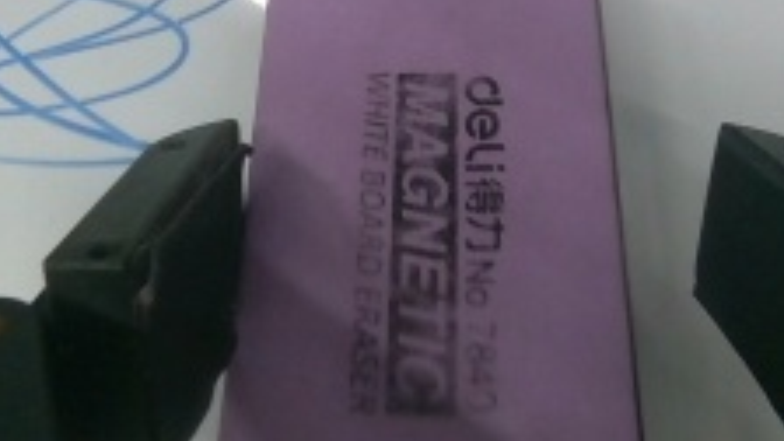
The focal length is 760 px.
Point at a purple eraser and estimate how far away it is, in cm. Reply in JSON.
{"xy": [432, 425], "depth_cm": 9.0}
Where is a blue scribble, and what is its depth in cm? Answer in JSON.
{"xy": [50, 15], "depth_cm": 15.6}
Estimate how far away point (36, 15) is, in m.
0.157
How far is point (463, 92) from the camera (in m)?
0.094
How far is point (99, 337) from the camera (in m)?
0.067
